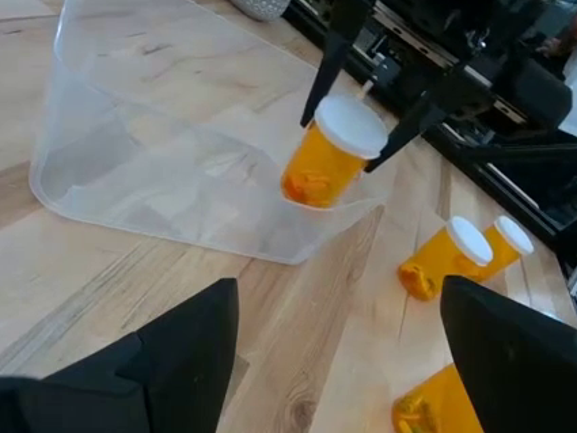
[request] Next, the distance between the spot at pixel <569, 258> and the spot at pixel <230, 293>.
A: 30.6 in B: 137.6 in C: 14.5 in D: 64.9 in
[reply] A
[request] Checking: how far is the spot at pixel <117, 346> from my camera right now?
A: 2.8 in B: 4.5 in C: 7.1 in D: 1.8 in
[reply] A
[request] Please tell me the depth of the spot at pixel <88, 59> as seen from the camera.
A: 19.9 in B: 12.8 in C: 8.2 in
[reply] B
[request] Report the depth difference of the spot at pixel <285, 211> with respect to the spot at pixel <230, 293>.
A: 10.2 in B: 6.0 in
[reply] B
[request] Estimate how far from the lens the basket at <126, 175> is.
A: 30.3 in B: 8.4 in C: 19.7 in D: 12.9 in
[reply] B
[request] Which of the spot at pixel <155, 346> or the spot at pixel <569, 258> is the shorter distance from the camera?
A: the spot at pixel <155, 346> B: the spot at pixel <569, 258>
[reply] A
